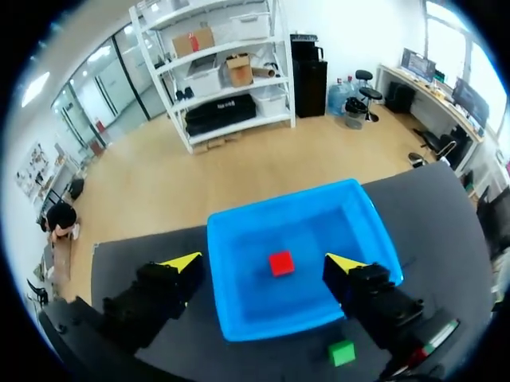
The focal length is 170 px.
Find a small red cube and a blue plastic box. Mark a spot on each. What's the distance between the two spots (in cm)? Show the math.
Small red cube: at (282, 264), depth ≈ 20.8 cm
Blue plastic box: at (333, 218), depth ≈ 26.5 cm
Offset in the image plane ≈ 10.7 cm
Depth offset = 26.5 − 20.8 = 5.7 cm
Distance = √(offset in the image plane² + depth offset²) = √(10.7² + 5.7²) = 12.1 cm
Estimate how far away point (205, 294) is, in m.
0.224
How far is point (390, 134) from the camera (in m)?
1.459
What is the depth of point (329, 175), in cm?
124.2
